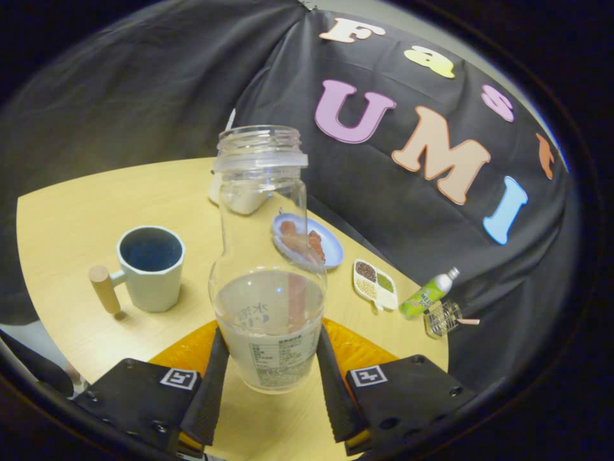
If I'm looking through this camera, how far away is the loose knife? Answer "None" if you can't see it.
None
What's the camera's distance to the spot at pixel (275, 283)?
87 mm.
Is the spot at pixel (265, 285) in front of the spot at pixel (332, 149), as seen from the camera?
Yes.
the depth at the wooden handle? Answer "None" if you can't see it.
112 mm.
